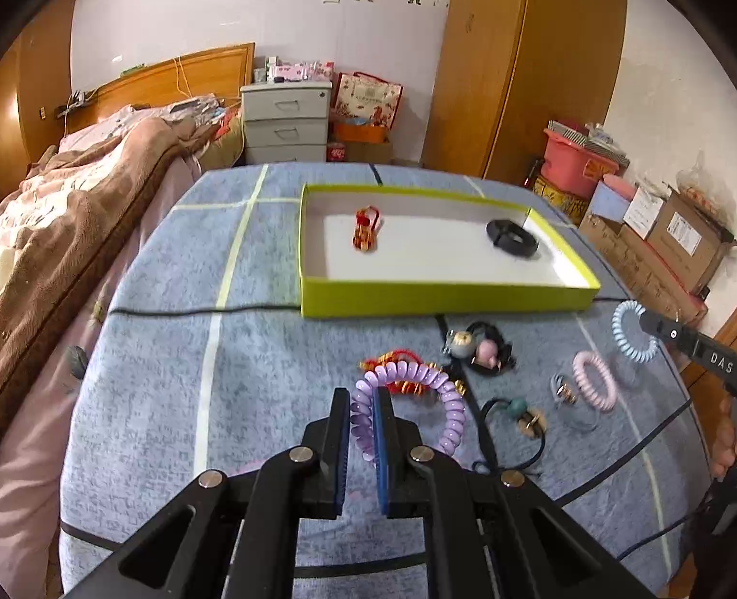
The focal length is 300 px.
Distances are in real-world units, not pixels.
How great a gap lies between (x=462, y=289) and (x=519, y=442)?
106 mm

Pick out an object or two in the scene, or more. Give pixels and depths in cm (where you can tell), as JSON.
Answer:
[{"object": "red-gold charm", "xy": [365, 230], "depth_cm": 25.9}, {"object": "purple spiral hair tie", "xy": [441, 388]}, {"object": "red-gold bracelet", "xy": [411, 387]}, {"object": "black cord tie", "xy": [516, 413]}, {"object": "black cable", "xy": [196, 311]}, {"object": "green-rimmed tray", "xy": [441, 297], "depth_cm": 19.5}]

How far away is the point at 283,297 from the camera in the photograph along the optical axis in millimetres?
203

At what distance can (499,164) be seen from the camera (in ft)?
3.311

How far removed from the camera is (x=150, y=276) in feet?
0.654

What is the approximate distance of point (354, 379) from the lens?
166 millimetres

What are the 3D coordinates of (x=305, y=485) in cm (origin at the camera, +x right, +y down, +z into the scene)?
(-1.6, 4.7, 6.3)

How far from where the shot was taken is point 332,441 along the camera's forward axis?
0.260 feet

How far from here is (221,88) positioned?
1.149m

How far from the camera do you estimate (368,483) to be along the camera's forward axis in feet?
0.406

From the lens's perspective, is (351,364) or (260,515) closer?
(260,515)

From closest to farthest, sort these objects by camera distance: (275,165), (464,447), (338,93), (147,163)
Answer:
(464,447) → (275,165) → (147,163) → (338,93)

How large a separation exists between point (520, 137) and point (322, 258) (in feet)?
3.626

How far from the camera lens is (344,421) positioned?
0.303ft

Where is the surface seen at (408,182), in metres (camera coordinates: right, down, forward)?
(0.055, -0.160, 0.379)

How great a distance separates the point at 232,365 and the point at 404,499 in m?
0.135

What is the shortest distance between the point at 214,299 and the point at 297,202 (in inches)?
6.25

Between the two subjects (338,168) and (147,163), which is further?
(147,163)
